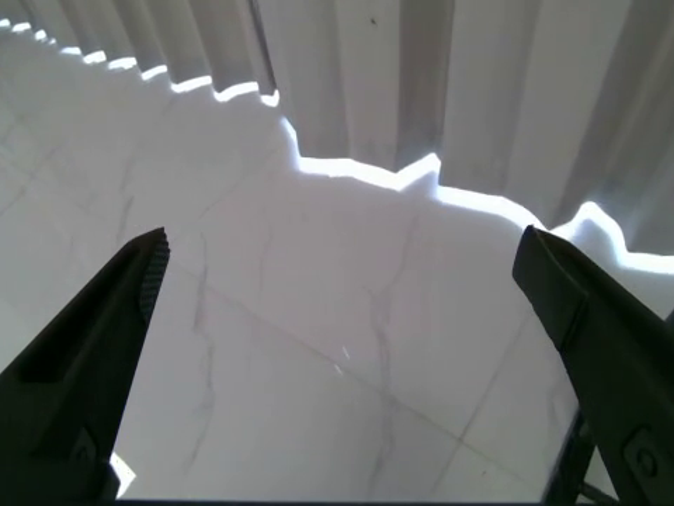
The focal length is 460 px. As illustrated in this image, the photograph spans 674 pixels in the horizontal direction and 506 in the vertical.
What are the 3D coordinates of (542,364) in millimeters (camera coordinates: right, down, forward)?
(347, 190, 788)

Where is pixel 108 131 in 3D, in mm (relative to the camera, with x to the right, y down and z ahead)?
(-710, -378, 1355)

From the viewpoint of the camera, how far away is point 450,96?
881mm

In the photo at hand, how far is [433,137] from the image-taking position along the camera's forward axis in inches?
40.09

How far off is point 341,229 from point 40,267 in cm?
73.4

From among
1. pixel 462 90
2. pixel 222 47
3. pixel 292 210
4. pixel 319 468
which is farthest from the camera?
pixel 222 47

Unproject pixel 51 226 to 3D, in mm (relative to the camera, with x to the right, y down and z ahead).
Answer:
(-745, -68, 1122)

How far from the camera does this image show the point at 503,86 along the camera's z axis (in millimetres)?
817

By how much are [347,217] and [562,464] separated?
23.93 inches

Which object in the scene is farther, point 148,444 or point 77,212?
point 77,212

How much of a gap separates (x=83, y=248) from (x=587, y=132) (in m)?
1.09

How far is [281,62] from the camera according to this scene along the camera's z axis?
1084mm

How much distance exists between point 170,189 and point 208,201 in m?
0.13

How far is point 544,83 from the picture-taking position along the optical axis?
76.8 centimetres

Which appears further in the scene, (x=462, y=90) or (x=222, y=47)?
(x=222, y=47)

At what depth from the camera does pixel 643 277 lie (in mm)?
863

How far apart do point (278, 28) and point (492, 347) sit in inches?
31.64

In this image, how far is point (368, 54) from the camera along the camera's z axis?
90.4 centimetres

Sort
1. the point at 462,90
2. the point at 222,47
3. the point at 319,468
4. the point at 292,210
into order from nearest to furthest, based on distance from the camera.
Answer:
the point at 319,468, the point at 462,90, the point at 292,210, the point at 222,47

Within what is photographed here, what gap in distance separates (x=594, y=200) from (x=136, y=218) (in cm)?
102.4

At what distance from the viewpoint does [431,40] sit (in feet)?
2.78

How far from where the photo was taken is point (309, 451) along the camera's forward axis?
2.404 ft

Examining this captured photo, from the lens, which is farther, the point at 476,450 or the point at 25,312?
the point at 25,312
